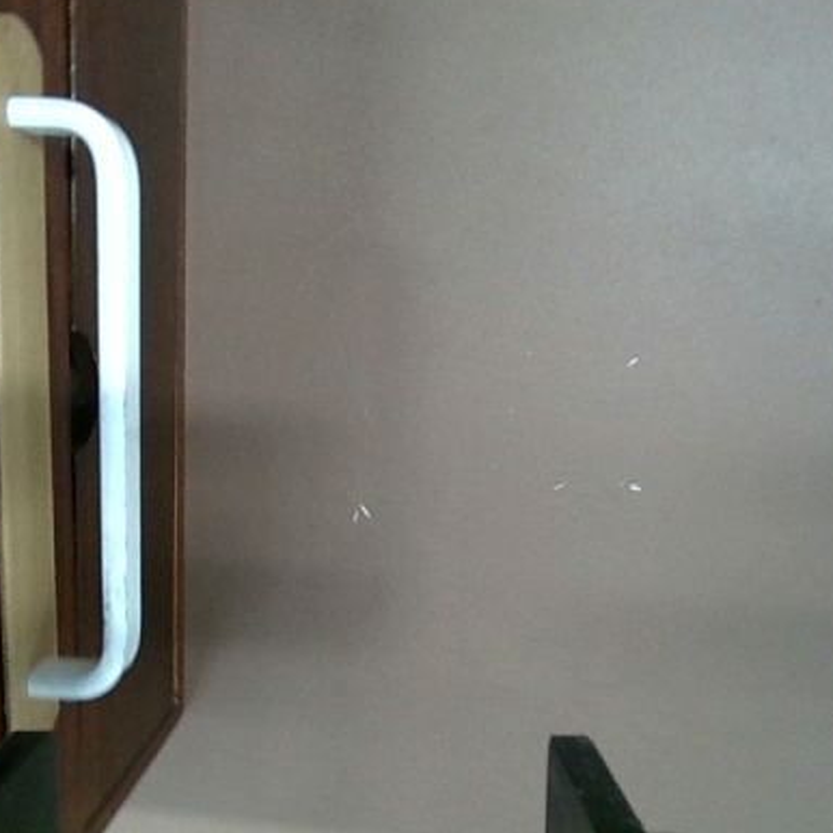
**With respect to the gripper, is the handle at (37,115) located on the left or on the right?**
Left

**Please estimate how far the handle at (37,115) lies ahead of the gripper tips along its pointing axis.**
0.060 meters

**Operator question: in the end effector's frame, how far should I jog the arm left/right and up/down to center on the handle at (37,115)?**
Left 0.070 meters, then up 0.146 meters

